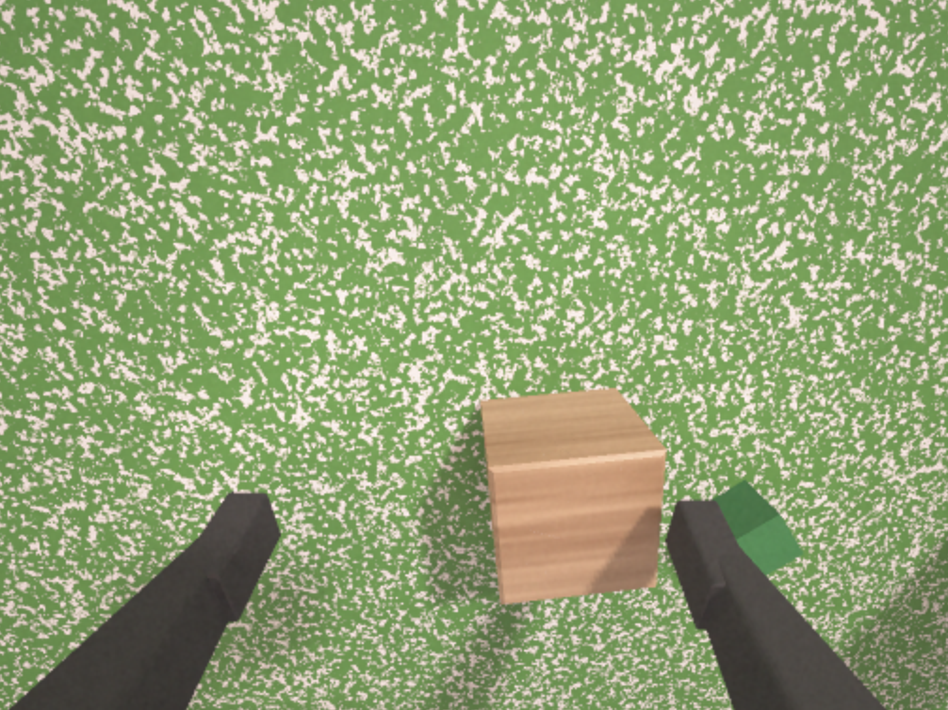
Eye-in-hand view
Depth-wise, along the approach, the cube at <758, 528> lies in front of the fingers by 30mm.
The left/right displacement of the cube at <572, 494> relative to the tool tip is 27mm to the right.
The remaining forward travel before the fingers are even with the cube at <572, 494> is 5mm.
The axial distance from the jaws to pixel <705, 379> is 59mm.
